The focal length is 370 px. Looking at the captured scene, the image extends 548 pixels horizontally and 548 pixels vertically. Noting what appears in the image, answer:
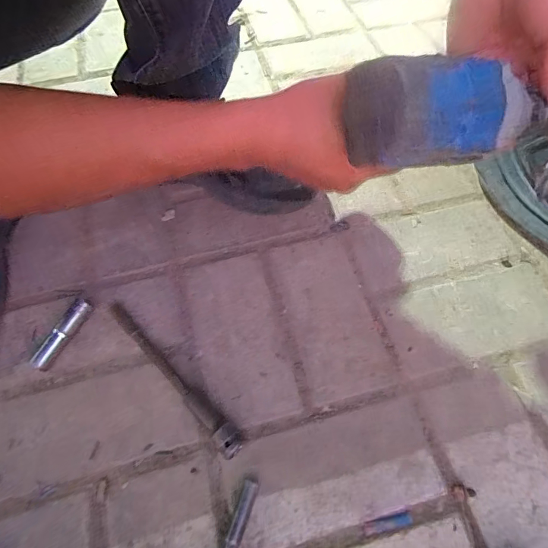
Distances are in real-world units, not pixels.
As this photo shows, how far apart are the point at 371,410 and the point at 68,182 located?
0.32 m

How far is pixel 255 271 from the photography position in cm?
43.2

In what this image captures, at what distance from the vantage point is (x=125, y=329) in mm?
396

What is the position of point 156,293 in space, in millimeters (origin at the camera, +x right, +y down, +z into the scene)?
(-134, 23, 424)

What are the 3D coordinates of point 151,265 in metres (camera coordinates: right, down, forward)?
(-0.144, -0.010, 0.440)

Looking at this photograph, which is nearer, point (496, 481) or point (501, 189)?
point (496, 481)

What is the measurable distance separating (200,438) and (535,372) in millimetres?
334

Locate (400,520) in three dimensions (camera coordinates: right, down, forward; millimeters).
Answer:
(107, 209, 316)

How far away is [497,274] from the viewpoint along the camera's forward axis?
42.2cm

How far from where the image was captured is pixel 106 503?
0.32 metres

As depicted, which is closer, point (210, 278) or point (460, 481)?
point (460, 481)

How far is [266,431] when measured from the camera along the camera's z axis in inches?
13.85

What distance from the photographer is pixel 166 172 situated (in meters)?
0.27

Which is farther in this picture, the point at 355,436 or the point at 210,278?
the point at 210,278

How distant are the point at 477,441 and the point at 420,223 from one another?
0.814 feet

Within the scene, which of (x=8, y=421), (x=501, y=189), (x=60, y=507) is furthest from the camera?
(x=501, y=189)

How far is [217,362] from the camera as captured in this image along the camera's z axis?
0.38 meters

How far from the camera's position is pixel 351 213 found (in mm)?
473

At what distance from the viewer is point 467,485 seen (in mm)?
325

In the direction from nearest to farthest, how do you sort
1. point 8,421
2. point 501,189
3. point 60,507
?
point 60,507 < point 8,421 < point 501,189

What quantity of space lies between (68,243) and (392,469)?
42.7 centimetres

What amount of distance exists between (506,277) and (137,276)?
1.376 ft

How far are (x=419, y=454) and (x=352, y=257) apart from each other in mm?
215
